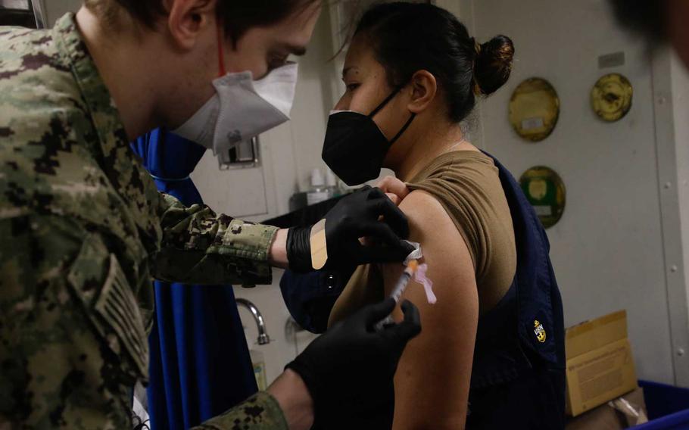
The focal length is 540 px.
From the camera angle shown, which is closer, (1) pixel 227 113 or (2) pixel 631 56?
(1) pixel 227 113

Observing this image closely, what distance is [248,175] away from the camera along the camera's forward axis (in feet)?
7.51

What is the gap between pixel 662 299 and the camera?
6.80 ft

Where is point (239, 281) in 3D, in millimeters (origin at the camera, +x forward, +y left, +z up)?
(1103, 212, -136)

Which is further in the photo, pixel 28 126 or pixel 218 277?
pixel 218 277

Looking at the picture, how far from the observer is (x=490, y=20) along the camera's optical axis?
2443mm

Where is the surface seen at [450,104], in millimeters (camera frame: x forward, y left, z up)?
(1225, -238, 248)

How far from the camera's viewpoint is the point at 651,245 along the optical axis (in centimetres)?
208

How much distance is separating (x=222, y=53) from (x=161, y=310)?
28.3 inches

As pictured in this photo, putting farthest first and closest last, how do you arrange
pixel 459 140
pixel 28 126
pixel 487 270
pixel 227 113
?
pixel 459 140
pixel 487 270
pixel 227 113
pixel 28 126

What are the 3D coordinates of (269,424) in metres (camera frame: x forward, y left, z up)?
(0.72, 0.10, -0.28)

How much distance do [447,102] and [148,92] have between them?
68 cm

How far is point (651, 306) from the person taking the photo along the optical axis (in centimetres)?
211

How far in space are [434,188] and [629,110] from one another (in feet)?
4.72

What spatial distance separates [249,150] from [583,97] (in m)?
1.38

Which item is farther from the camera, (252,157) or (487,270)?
(252,157)

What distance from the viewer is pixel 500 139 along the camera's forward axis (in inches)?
99.0

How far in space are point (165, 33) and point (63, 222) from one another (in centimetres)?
30

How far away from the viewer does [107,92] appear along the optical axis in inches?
27.3

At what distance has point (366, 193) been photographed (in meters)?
1.01

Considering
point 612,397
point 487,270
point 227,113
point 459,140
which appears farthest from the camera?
point 612,397

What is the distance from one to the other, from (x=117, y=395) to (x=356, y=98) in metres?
0.84

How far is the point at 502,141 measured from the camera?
2.51 meters
